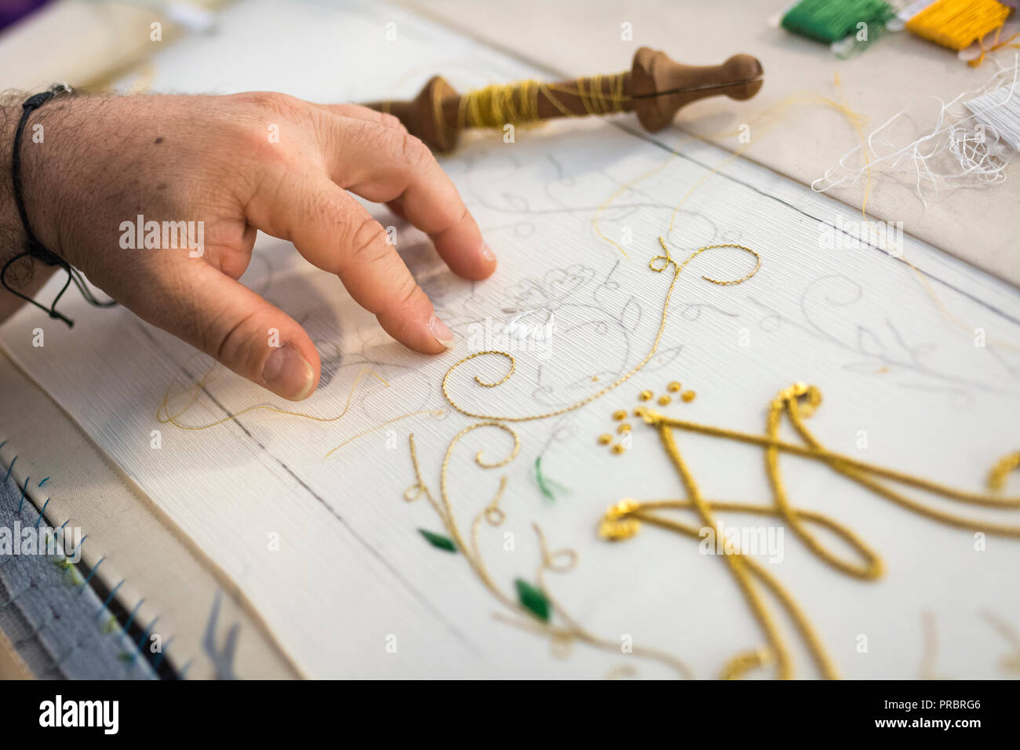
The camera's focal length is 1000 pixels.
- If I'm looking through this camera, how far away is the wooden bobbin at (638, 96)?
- 0.403 metres from the camera.
